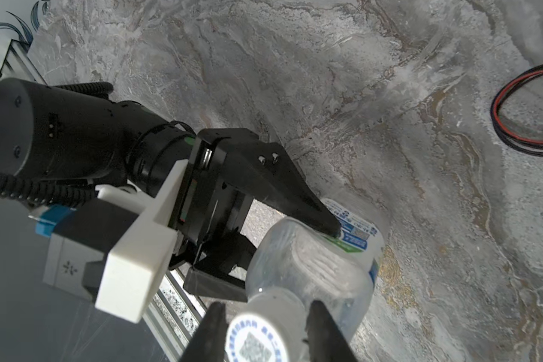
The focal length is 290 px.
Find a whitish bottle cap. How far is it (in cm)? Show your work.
Pixel: (265, 334)
Endpoints: (234, 318), (299, 357)
Size in the image = sqrt((299 - 234)^2 + (357 - 318)^2) = 76 px
Actual size: about 2.7 cm
Distance = focal length * actual size / size in the image = 290 * 2.7 / 76 = 10.3 cm
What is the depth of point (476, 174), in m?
0.250
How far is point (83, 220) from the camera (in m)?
0.127
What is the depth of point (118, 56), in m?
0.445
